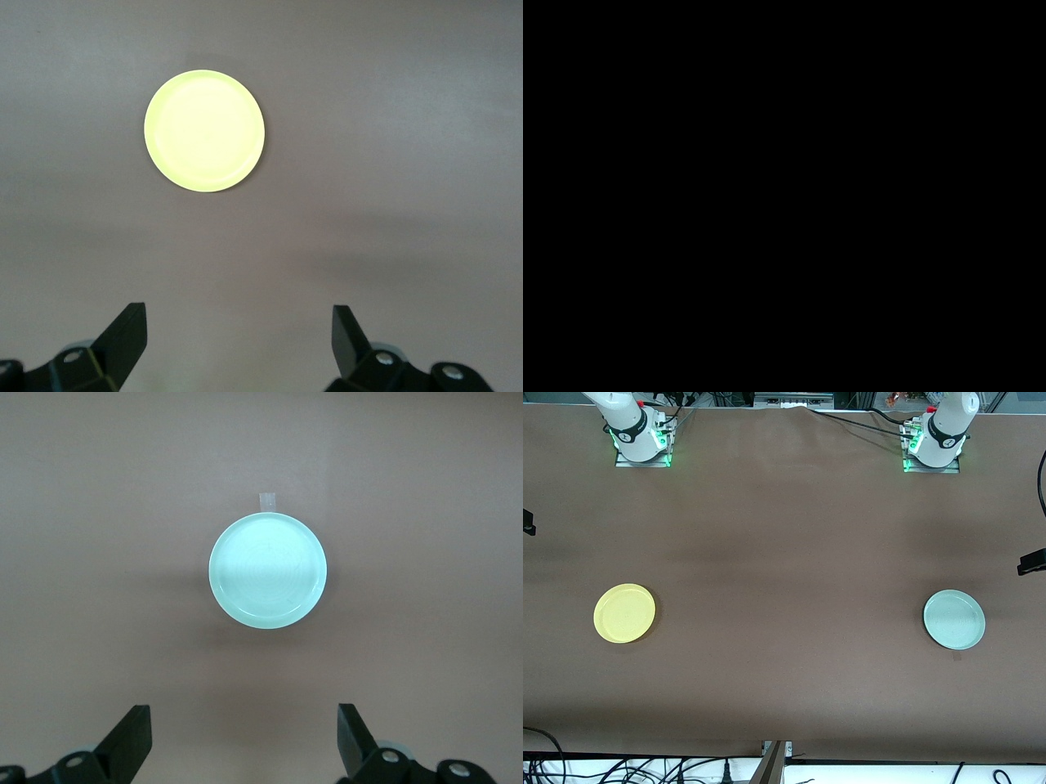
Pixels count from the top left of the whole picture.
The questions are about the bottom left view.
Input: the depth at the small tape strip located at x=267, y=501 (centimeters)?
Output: Approximately 48.6 cm
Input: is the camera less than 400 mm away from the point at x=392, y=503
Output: No
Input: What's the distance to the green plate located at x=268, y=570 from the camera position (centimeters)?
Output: Approximately 51.0 cm
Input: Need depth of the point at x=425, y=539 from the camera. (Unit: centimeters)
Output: Approximately 50.4 cm
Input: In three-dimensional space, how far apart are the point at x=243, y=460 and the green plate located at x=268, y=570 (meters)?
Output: Approximately 0.172 m
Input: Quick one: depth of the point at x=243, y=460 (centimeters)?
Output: Approximately 47.0 cm
